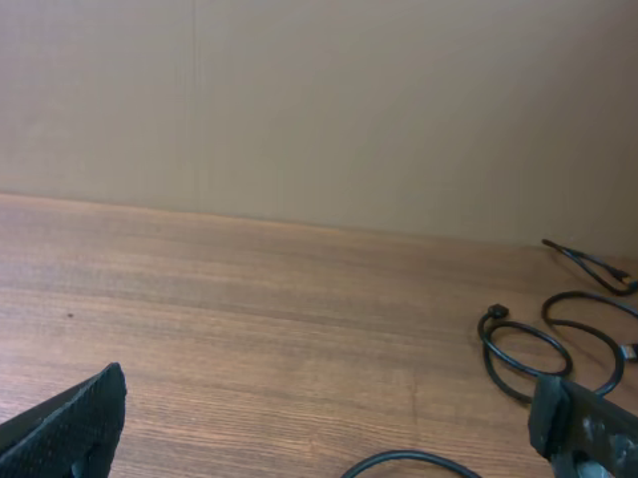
In this image, the depth of the point at (269, 348) is roughly 392 millimetres.
In this image, the depth of the point at (429, 302) is roughly 478 millimetres.
In this image, the depth of the point at (105, 218) is roughly 612 millimetres.
In this image, the depth of the point at (69, 175) is roughly 650 millimetres.
In this image, the depth of the point at (358, 47) is roughly 536 millimetres.
In this image, the depth of the point at (433, 371) is roughly 378 millimetres.
